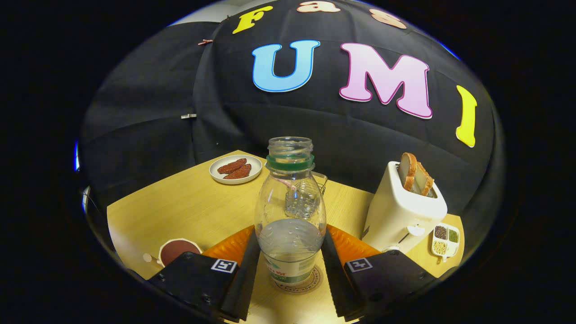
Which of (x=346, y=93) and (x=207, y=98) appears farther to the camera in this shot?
(x=207, y=98)

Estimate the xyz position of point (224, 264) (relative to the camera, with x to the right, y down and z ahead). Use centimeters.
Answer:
(-4.0, 6.6, 6.2)

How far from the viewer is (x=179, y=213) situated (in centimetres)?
30.7

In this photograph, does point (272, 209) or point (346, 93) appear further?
point (346, 93)

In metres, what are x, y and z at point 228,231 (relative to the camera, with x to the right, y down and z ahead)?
(-0.142, 0.164, 0.284)

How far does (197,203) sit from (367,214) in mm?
469

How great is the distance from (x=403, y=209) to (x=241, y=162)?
571 millimetres

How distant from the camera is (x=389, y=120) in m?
0.389

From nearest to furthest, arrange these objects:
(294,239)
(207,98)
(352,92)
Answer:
(294,239), (352,92), (207,98)

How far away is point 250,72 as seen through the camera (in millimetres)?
546

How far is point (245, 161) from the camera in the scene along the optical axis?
598 mm

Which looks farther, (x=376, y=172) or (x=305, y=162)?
(x=376, y=172)

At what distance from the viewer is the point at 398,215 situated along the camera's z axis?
0.159 meters

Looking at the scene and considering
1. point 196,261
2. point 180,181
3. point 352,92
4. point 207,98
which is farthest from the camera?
point 207,98

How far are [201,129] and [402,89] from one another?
1.084 m

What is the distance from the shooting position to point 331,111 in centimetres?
47.4

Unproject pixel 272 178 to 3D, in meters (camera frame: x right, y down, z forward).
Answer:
(-0.013, 0.008, 0.095)

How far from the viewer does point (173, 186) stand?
0.427m

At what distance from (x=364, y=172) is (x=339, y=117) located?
24.6 cm

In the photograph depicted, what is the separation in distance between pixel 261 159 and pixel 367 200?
1.597ft

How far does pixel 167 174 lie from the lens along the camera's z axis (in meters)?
0.704

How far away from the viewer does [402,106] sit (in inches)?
13.46

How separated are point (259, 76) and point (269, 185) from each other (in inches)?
26.44
